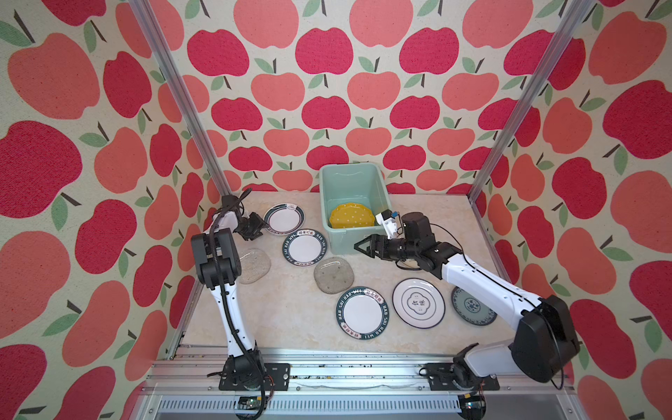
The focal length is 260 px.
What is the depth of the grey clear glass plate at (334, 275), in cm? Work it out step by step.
Actual size ≈ 14.9 cm
Opposite edges: (314, 275), (354, 275)
Size in the image = 354 - 314 = 40 px
Depth = focal length · actual size / size in the image = 260 · 14.9 / 40 = 96.8 cm
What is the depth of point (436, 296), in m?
0.904
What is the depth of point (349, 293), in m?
0.908
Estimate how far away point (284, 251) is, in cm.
102.1
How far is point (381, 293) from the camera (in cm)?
91.8
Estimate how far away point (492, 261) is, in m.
1.015
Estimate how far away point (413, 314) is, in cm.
87.1
